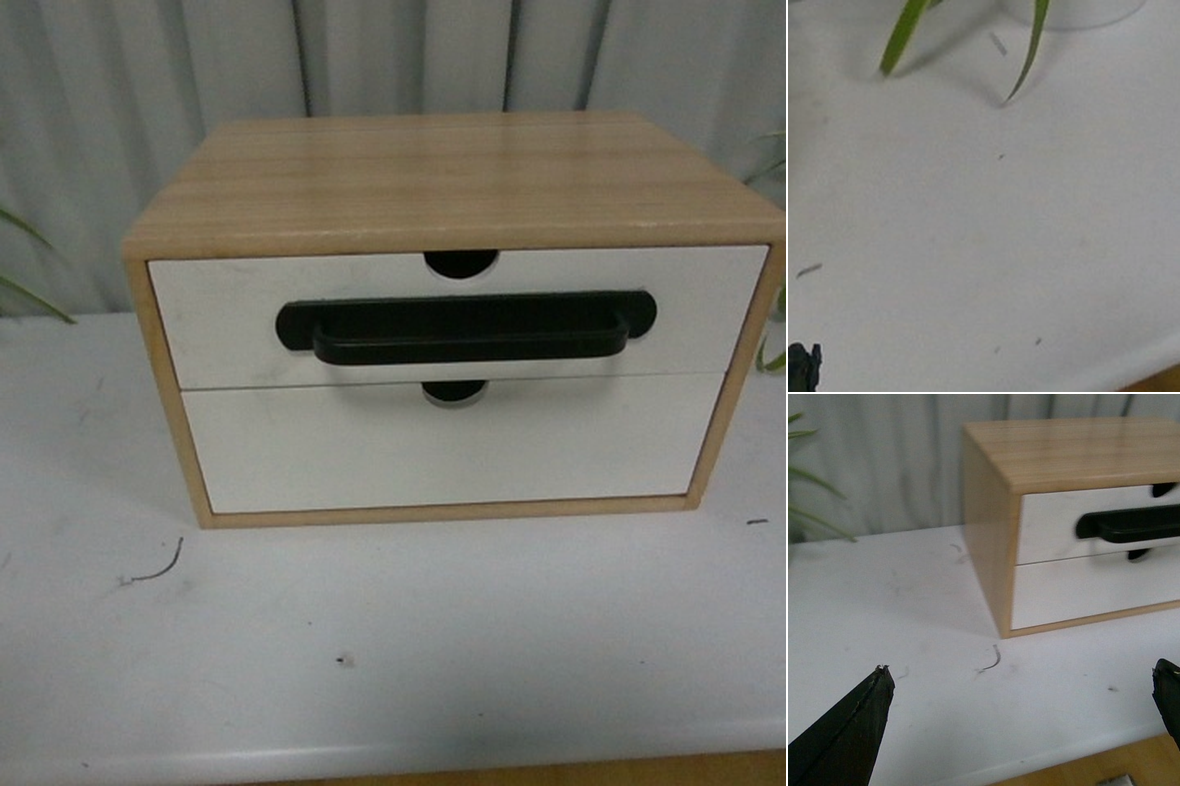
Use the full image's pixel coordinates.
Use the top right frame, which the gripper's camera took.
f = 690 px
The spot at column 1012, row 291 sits 0.388 metres from the camera.
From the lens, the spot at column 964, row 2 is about 0.612 metres away.
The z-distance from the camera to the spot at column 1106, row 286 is 0.383 metres.
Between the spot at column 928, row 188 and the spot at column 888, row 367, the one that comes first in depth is the spot at column 888, row 367.
